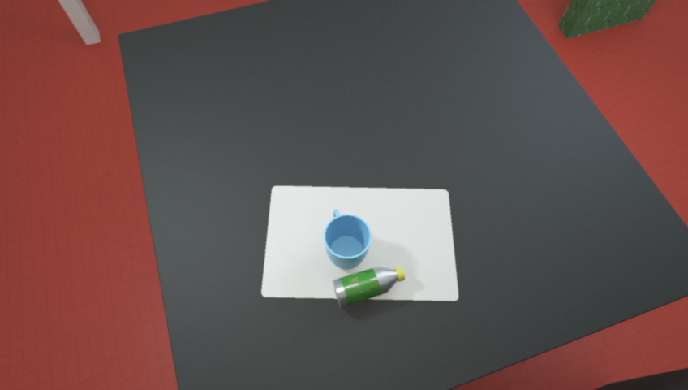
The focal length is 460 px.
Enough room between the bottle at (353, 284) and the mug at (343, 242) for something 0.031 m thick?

no

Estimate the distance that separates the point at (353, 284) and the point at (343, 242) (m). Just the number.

0.130

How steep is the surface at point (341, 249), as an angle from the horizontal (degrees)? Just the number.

0

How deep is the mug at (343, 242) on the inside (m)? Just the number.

0.093

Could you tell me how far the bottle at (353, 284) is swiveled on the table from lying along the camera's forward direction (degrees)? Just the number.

71

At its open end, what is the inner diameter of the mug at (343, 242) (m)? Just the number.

0.092

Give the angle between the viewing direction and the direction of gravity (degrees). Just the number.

28

